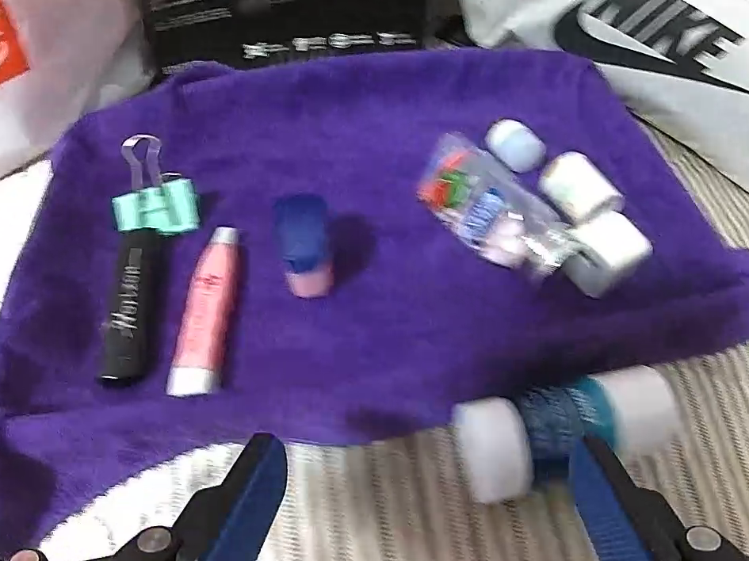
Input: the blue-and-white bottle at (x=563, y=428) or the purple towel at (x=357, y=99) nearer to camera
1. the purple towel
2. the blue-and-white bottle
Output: 2
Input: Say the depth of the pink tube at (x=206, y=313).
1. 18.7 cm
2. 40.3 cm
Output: 1
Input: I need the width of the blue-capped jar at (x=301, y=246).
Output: 2.0 cm.
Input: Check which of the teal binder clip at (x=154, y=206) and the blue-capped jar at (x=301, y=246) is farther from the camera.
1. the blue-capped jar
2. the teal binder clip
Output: 2
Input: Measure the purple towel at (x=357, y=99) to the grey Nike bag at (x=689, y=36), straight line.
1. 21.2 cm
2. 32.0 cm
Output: 1
